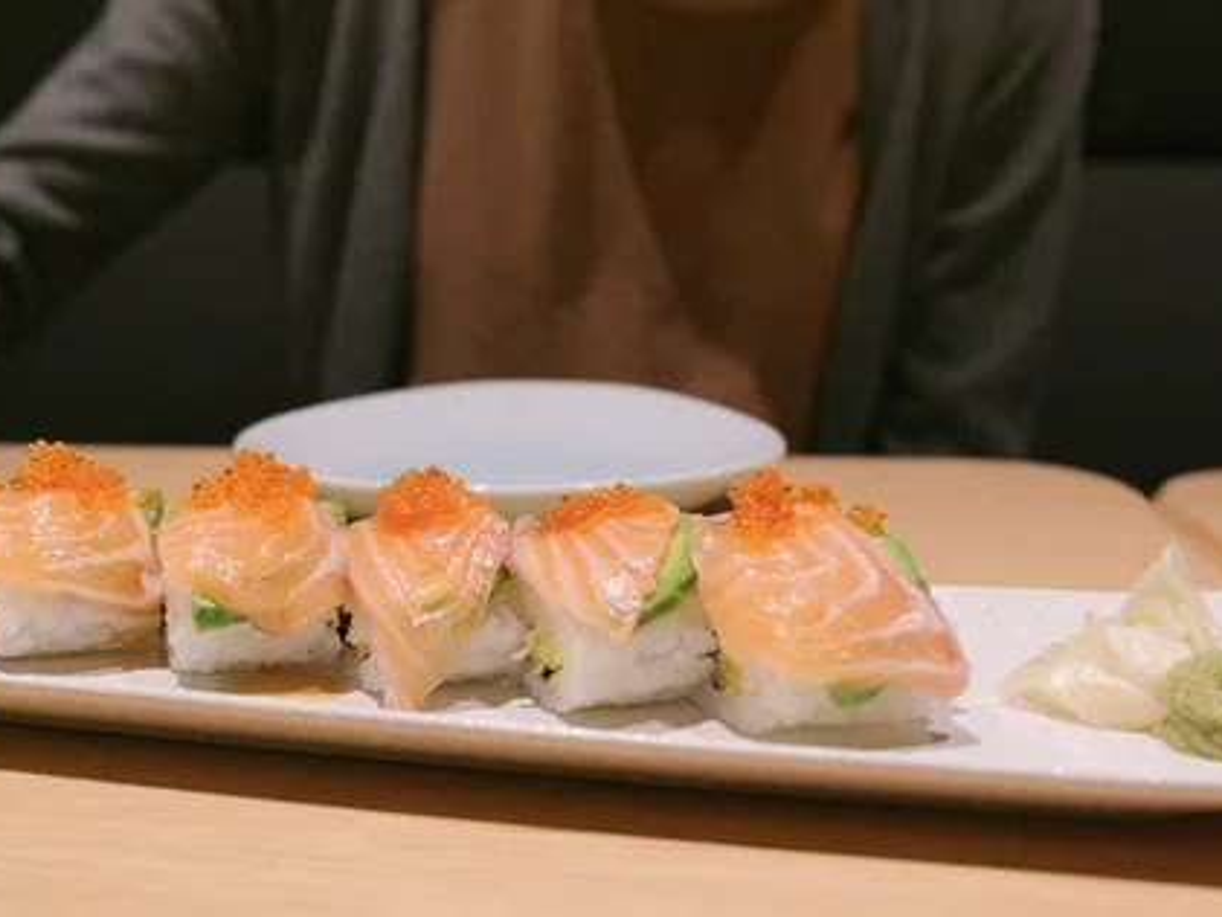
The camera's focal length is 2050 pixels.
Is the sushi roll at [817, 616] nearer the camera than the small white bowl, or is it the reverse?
Pretty sure it's the sushi roll.

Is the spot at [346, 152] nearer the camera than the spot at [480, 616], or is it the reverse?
Pretty sure it's the spot at [480, 616].

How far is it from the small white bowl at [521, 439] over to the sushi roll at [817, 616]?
About 23.6 cm.

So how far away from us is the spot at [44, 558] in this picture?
About 45.1 cm.

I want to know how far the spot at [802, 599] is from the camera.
41.5 cm or so.

